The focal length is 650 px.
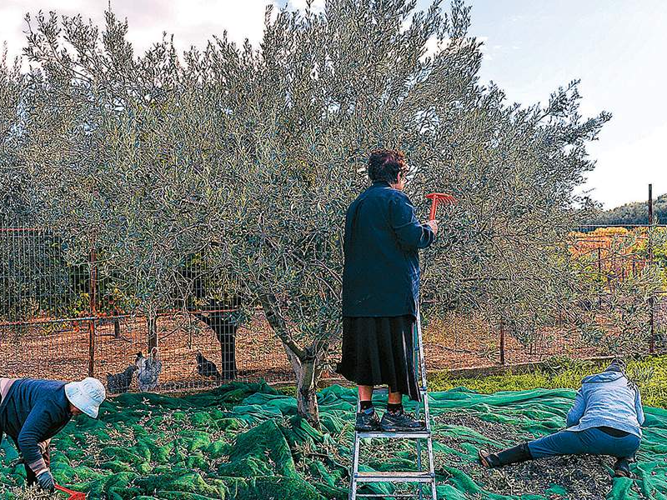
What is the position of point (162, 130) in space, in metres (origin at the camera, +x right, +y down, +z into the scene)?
(-1.38, -0.97, 5.22)

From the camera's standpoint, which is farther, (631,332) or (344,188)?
(631,332)

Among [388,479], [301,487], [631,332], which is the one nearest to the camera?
[388,479]

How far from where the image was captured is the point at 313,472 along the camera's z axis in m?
5.49

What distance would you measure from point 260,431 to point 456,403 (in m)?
2.78

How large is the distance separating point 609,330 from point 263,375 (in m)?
4.88

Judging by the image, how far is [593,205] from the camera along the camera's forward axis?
7241mm

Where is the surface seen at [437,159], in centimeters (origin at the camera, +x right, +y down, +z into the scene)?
(89, -78, 557)

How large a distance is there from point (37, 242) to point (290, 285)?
15.3 ft

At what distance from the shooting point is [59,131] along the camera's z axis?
269 inches

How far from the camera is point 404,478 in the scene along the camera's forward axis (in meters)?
4.22

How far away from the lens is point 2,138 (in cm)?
953

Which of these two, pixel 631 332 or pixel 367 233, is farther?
pixel 631 332

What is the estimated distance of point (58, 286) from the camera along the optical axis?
848 centimetres

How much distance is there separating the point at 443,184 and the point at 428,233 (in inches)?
51.9

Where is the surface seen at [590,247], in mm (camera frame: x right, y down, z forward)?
(2908, -33, 7339)

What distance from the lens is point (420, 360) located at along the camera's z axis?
4779 millimetres

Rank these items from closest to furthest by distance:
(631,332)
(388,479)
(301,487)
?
(388,479), (301,487), (631,332)

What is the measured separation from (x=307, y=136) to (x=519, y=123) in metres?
2.64

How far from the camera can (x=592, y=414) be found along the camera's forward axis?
18.8 ft

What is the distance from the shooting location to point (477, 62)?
6.35 m

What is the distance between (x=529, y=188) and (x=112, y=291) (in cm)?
528
